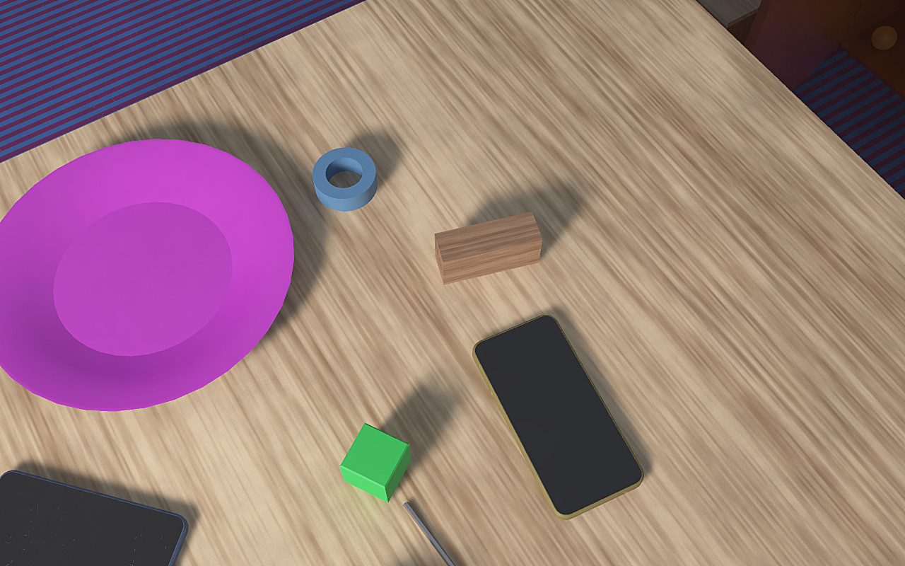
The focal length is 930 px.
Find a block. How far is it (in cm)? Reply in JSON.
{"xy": [488, 247], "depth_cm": 74.1}
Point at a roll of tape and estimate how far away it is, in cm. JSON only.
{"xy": [344, 163], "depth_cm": 81.4}
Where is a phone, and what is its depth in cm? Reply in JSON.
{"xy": [557, 417], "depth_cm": 70.1}
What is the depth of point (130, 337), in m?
0.739
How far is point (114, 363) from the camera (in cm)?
72.5
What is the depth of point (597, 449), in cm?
68.8
